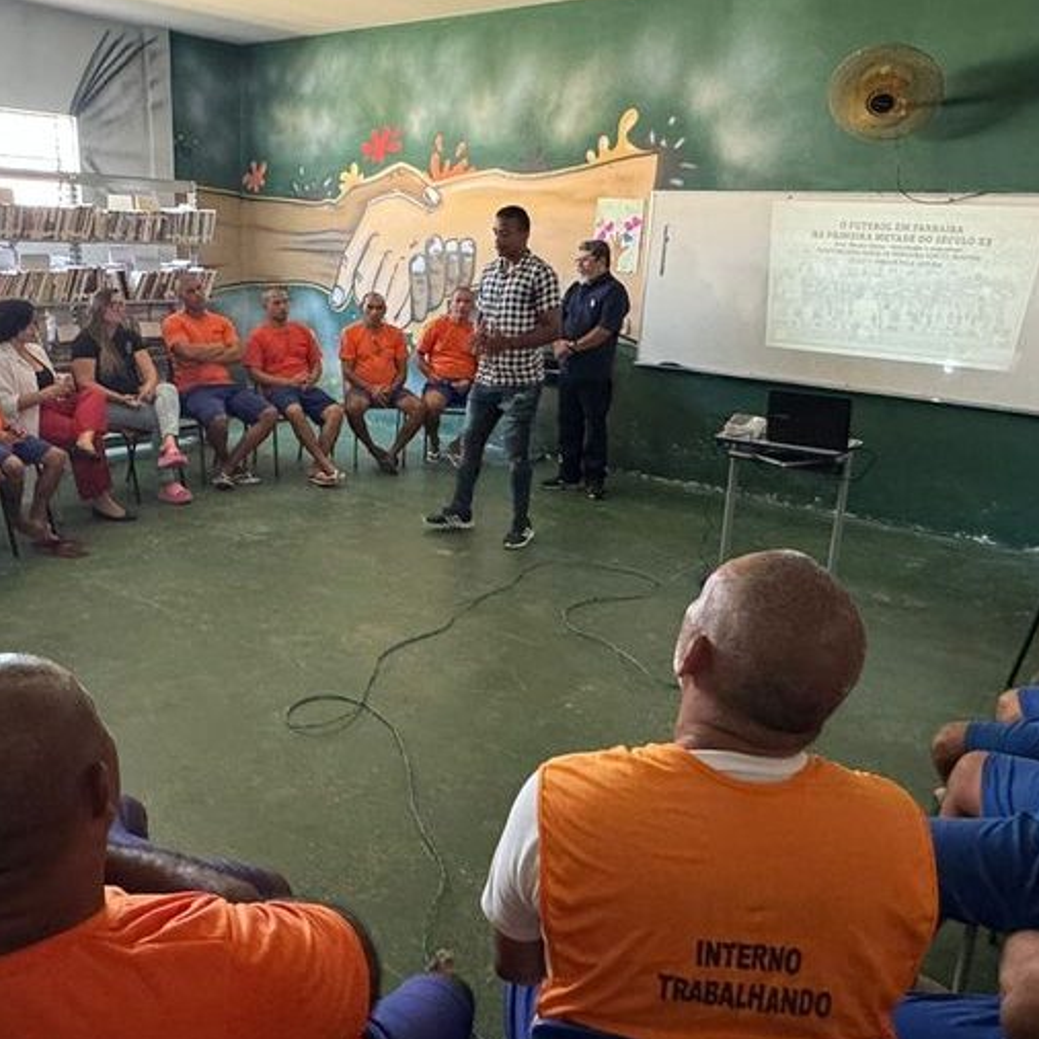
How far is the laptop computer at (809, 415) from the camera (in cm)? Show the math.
Endpoints: (765, 412), (851, 425)
True size ≈ 35.6 cm
Apparent size = √((851 − 765)² + (425 − 412)²) = 87 px
Focal length ≈ 950 px
Depth = focal length × true size ÷ apparent size = 950 × 35.6 ÷ 87 = 388.7 cm
